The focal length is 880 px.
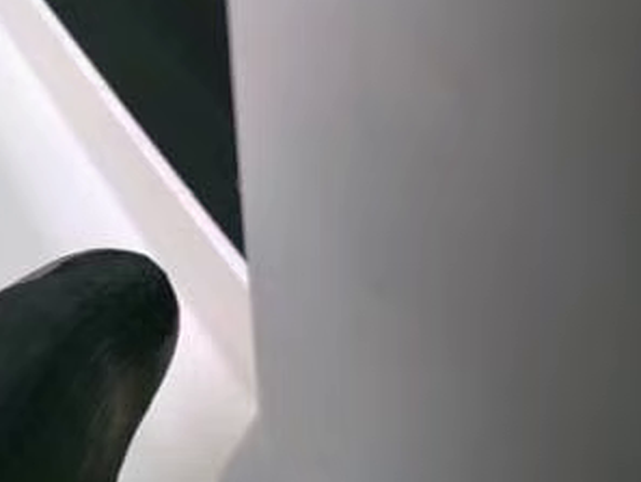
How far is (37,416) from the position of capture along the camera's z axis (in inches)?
2.66

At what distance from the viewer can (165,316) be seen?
3.45 inches

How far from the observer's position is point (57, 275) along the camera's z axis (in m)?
0.09

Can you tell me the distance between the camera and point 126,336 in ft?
0.27

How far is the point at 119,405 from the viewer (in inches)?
3.09
